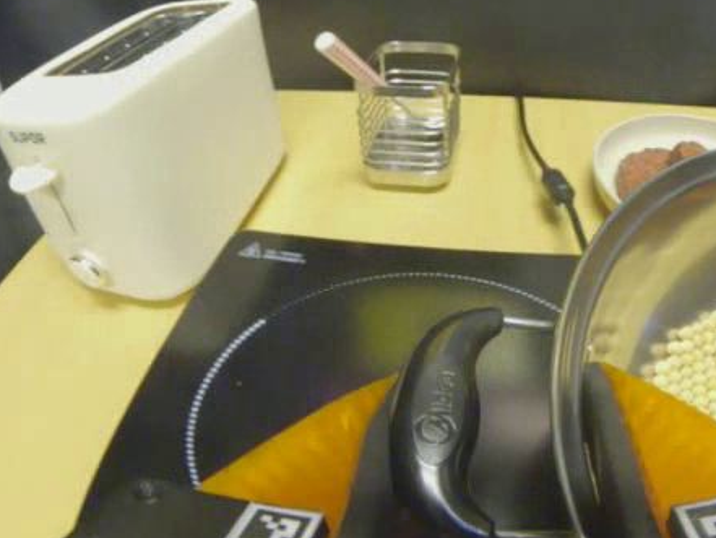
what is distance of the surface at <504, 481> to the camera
0.192 m
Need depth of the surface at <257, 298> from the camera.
0.291 m
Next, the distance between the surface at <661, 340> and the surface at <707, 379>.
0.030 m
